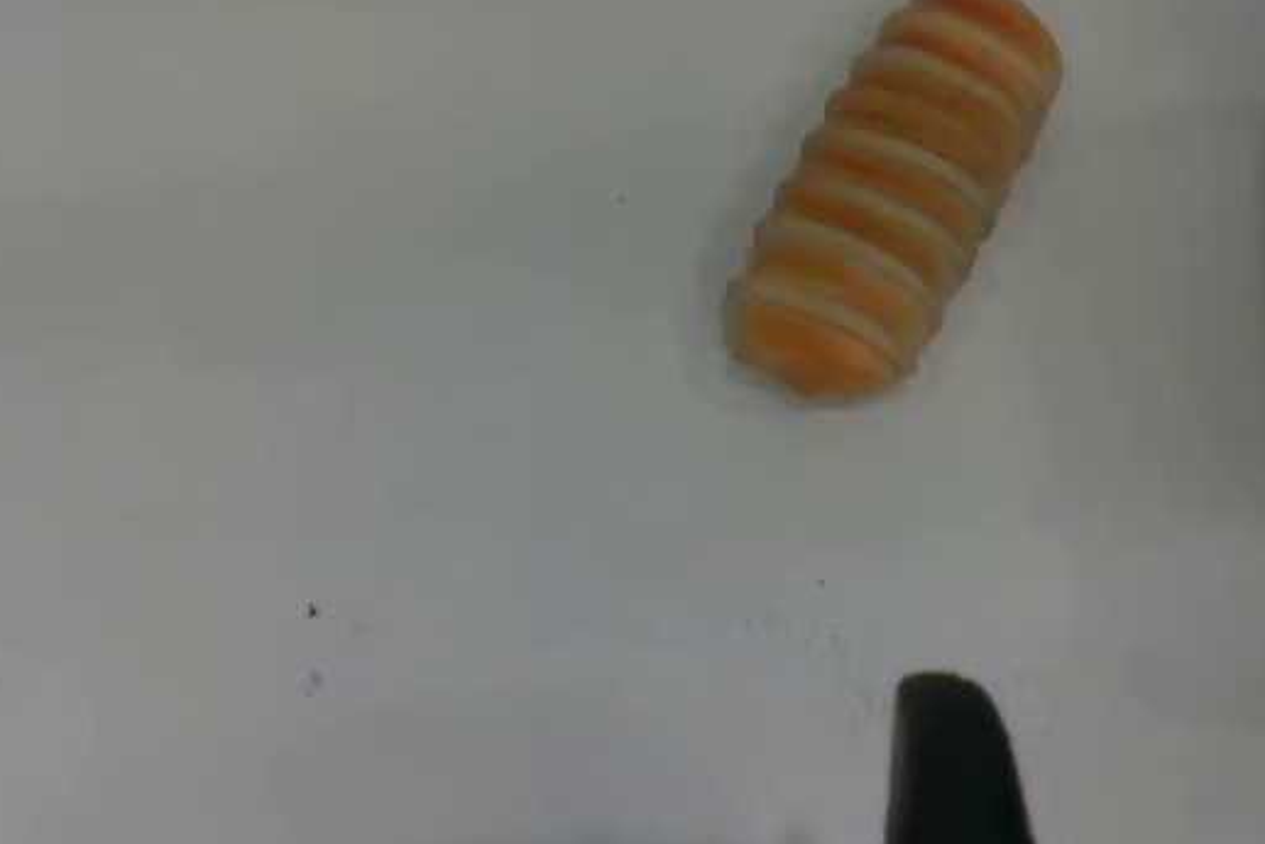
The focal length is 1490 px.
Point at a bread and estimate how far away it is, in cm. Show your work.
Location: (896, 192)
Edge pixels: (806, 141), (984, 239)
Apparent size = √((984 − 806)² + (239 − 141)²) = 203 px
Real size ≈ 6.3 cm
Distance from the camera = focal length × real size ÷ apparent size = 1490 × 6.3 ÷ 203 = 46.2 cm
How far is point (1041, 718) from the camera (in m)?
0.45
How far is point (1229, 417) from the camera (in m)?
0.47
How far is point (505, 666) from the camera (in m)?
0.45
